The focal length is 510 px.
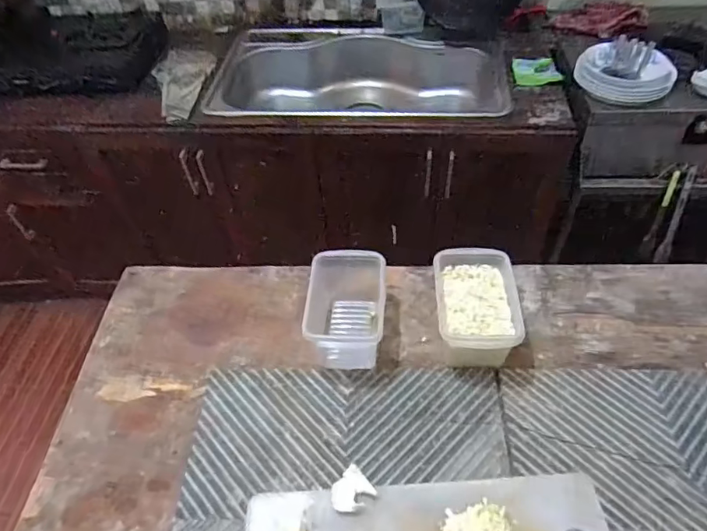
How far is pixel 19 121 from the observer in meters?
1.532

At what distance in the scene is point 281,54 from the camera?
169.1cm

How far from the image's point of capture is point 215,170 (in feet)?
4.834

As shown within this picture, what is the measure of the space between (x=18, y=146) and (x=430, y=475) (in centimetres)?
157.9

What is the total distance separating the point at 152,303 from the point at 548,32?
1368mm

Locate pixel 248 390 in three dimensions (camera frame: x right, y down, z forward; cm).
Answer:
(-14.4, 17.2, 70.0)

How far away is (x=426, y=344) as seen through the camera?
0.733 metres

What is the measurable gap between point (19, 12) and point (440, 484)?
78.05 inches

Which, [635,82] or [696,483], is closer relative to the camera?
[696,483]

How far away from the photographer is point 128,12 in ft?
5.637

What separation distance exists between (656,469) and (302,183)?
114.3 cm

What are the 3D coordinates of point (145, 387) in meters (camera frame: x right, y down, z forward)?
(-0.295, 0.173, 0.724)

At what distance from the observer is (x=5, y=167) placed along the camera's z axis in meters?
1.556

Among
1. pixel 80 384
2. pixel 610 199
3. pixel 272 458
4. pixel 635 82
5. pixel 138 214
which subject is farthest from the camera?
pixel 138 214

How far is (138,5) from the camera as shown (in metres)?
1.699

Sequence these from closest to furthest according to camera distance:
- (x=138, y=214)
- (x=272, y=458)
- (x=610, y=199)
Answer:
(x=272, y=458) → (x=610, y=199) → (x=138, y=214)

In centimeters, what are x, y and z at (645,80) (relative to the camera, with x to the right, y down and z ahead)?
(69.9, -44.3, 121.2)

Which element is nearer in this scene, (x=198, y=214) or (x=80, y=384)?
(x=80, y=384)

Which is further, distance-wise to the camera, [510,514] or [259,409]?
[259,409]

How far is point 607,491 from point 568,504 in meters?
0.049

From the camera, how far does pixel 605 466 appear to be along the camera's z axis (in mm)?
600

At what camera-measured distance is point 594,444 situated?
61.9 cm

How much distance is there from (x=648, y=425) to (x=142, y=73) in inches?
62.46
